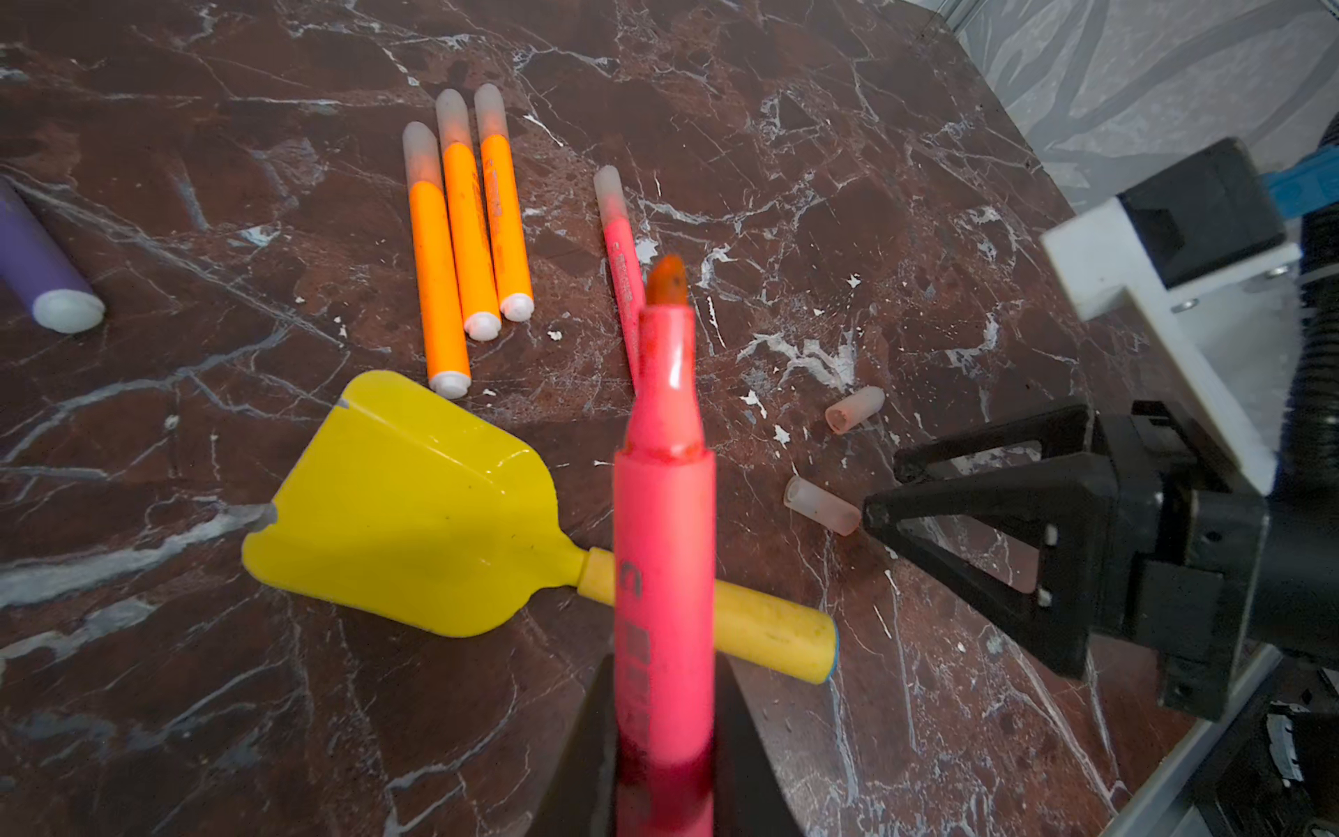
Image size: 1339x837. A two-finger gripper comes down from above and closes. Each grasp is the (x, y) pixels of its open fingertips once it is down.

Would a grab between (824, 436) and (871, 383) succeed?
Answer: Yes

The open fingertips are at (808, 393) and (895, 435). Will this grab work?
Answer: No

